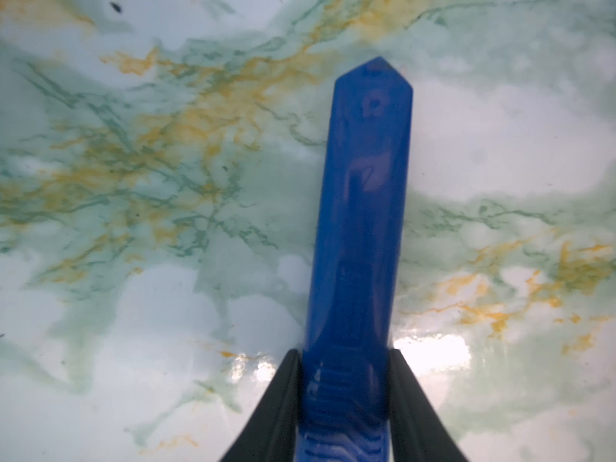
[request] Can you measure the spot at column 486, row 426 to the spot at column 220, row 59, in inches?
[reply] About 6.3 in, straight-line.
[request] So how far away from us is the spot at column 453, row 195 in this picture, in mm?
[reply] Somewhere near 82 mm.
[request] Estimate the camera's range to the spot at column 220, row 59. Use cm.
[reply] About 8.0 cm from the camera.
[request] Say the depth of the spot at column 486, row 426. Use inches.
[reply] Roughly 4.0 in.
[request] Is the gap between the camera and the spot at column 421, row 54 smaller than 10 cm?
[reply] yes
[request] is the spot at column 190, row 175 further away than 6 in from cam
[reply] no
